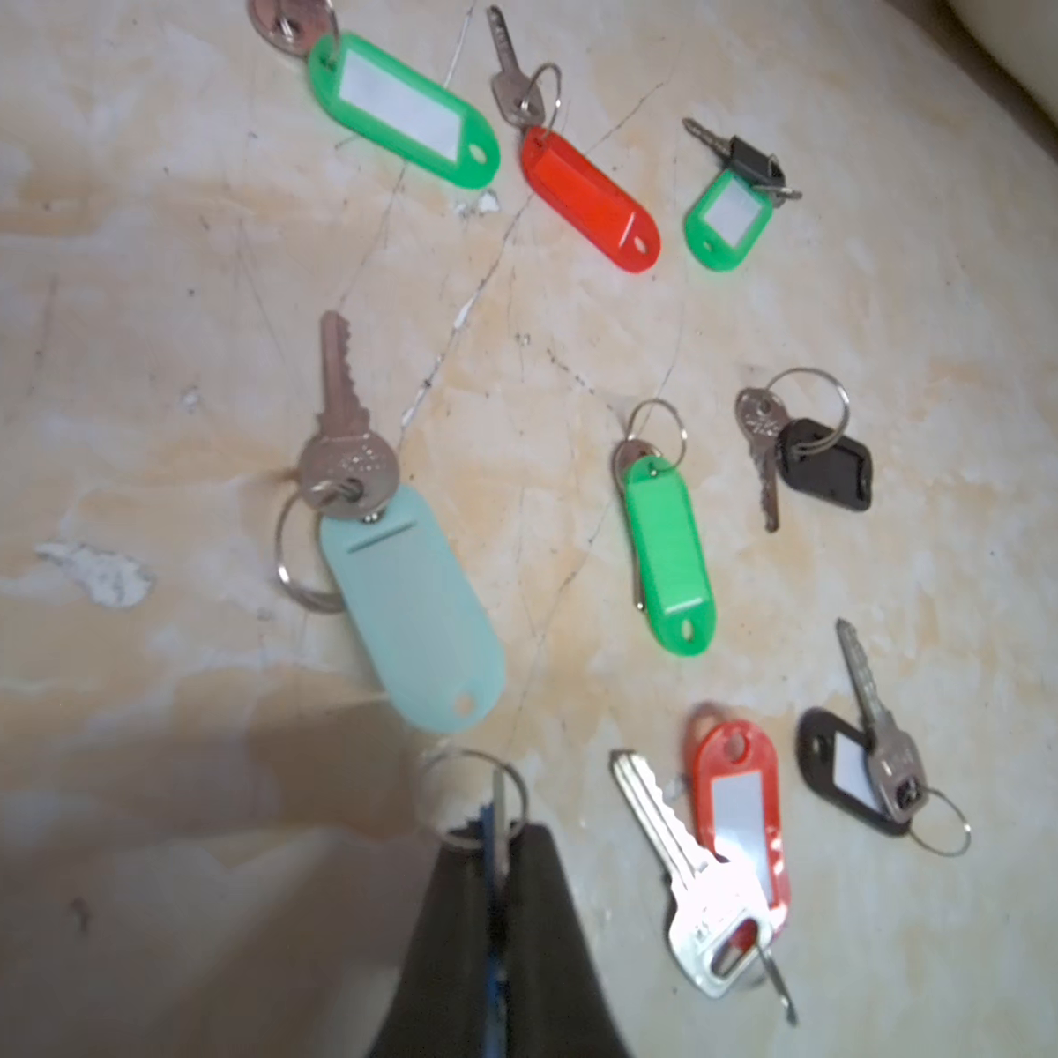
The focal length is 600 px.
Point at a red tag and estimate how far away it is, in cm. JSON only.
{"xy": [562, 178], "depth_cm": 16.3}
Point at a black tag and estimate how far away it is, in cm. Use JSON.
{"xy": [832, 475], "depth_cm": 19.0}
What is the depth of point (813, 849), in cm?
15.5
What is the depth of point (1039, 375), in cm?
29.7
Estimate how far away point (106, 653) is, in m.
0.094
